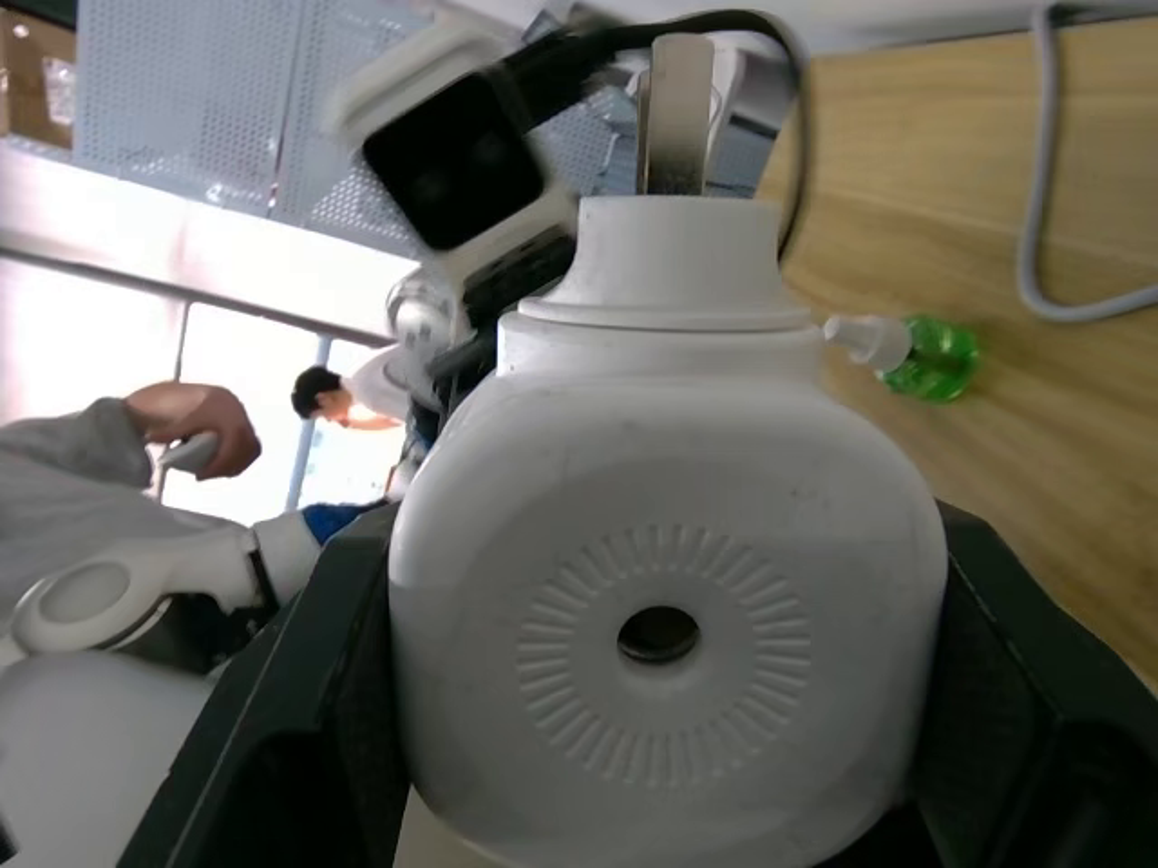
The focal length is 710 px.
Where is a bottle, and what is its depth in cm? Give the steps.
Position in the image: (923, 357)
Endpoints: (889, 387), (908, 317)
Size in pixels = √((908 − 889)² + (387 − 317)²) = 73 px
Real size ≈ 3.8 cm
Depth = focal length × real size ÷ size in pixels = 710 × 3.8 ÷ 73 = 37.0 cm
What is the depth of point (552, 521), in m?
0.067
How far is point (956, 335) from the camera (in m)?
0.367
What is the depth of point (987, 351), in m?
0.368
